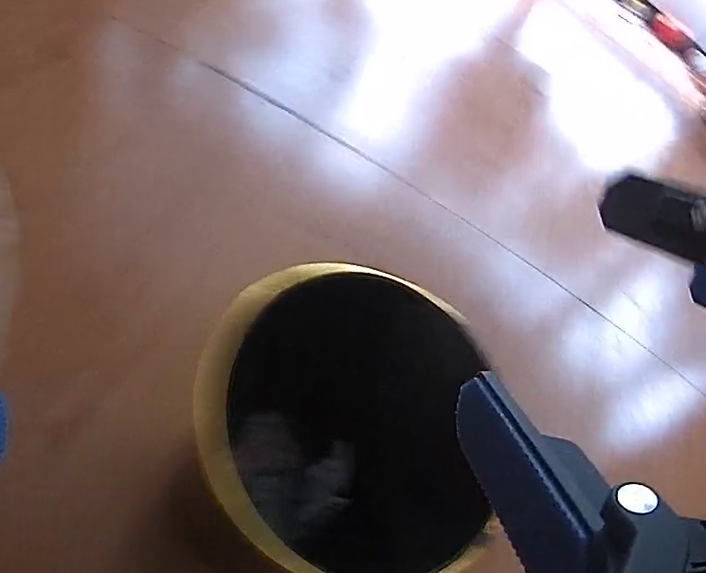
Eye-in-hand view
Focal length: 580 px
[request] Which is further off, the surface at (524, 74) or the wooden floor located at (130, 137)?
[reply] surface at (524, 74)
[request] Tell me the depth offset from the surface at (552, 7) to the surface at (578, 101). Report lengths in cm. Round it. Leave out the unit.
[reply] -44
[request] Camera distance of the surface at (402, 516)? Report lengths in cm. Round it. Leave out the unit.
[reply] 52
